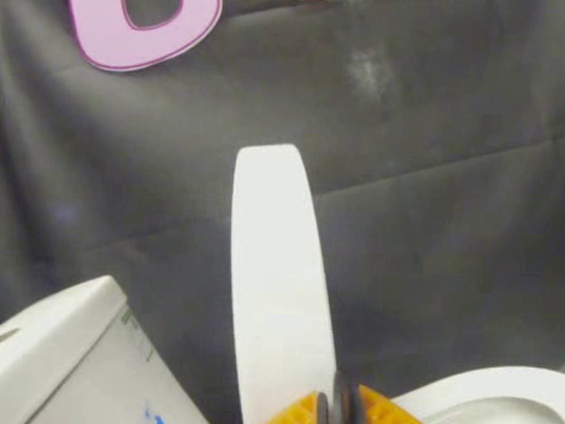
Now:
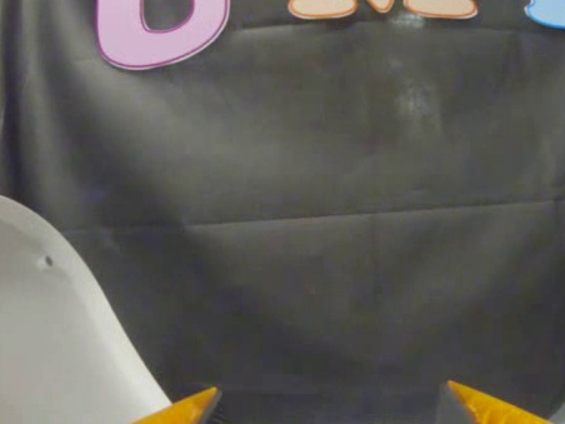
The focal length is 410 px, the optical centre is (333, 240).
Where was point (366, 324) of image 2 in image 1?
[412, 281]
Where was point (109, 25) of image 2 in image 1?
[89, 29]
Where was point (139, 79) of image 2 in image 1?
[135, 79]
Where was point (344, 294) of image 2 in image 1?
[387, 257]
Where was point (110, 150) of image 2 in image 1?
[121, 155]
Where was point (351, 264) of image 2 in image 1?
[388, 227]
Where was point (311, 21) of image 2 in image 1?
[307, 2]
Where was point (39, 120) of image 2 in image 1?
[32, 137]
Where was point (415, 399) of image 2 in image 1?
[468, 343]
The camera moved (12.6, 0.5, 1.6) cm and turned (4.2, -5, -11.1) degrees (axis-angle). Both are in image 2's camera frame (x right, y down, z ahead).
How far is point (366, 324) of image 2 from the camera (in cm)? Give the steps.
Same point in image 1: (412, 281)
Lens distortion: too large to triangulate
Estimated depth ≈ 70.8 cm
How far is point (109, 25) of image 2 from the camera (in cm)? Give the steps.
Same point in image 1: (89, 29)
Lens distortion: too large to triangulate
Estimated depth ≈ 58.3 cm
